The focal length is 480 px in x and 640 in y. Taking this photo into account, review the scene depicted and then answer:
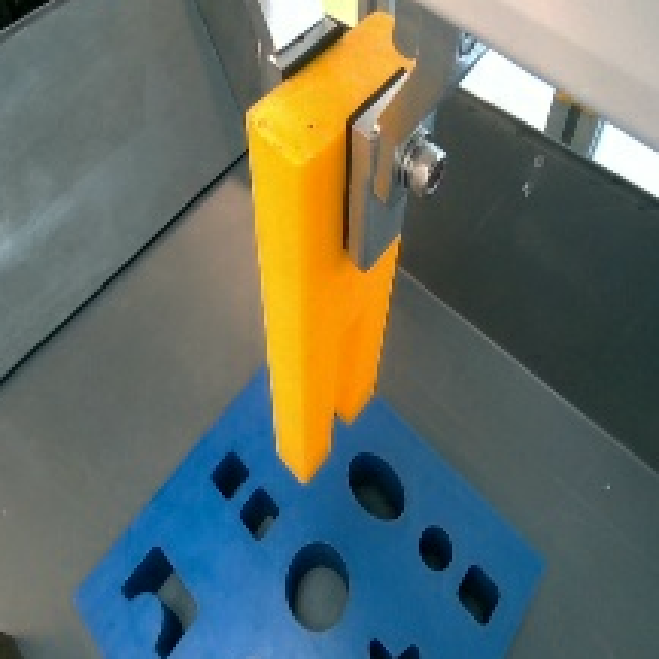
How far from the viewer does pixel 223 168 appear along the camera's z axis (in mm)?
566

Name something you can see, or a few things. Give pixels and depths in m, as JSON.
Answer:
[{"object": "bar", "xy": [317, 299], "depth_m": 0.151}]

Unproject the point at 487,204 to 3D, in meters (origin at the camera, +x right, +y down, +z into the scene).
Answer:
(0.134, -0.080, 0.404)

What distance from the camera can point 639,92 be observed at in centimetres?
6.2

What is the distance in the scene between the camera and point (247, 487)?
350 millimetres

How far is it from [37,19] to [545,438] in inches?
22.53

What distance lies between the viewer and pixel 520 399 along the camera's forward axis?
1.404ft

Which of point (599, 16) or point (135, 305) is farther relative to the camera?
point (135, 305)

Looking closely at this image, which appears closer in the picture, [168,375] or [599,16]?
[599,16]

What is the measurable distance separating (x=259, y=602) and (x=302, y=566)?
0.149 ft

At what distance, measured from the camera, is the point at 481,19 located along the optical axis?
7.1cm

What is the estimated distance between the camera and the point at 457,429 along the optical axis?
41.8 centimetres

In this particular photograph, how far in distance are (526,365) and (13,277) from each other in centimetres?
49.7

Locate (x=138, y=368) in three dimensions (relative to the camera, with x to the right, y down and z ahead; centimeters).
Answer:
(-18.6, 2.9, 45.5)

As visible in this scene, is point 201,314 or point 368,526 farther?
point 201,314

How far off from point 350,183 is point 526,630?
1.068 ft

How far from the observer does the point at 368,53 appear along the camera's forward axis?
0.413 feet

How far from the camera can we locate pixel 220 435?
0.368m
